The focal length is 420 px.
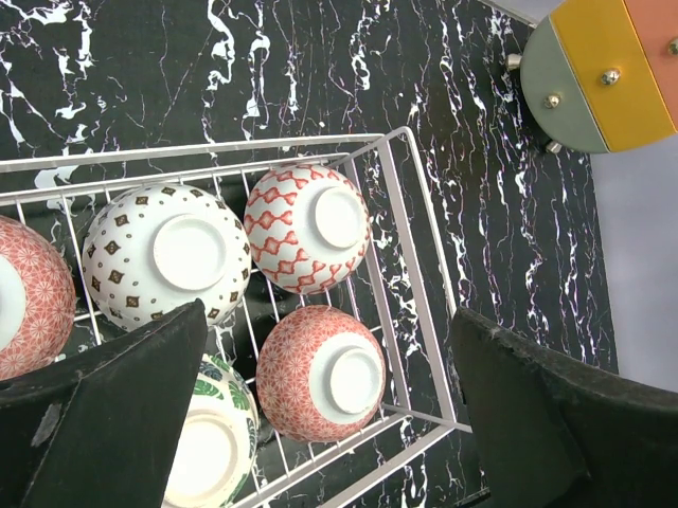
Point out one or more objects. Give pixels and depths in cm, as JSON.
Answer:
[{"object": "pink-red bowl", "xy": [320, 373], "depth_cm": 30.8}]

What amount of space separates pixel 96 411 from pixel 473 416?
99 mm

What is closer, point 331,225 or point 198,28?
point 331,225

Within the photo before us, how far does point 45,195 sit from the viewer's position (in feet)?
0.977

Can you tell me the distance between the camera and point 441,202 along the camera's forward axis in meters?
0.540

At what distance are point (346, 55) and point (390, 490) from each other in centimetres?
49.1

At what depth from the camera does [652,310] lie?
73.5cm

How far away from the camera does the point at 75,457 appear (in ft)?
0.245

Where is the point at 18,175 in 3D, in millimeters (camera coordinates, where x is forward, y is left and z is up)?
(300, 229, 60)

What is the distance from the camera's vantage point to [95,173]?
32.8 centimetres

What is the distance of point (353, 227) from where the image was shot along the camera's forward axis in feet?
1.082

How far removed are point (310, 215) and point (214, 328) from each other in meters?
0.137

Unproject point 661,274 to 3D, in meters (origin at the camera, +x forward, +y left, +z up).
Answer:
(0.723, -0.581, -0.031)

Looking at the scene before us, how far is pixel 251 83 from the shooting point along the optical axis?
0.411 m

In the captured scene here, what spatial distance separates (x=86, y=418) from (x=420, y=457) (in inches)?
18.31

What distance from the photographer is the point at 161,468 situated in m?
0.112

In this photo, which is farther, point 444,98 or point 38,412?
point 444,98

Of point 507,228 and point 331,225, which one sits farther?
point 507,228
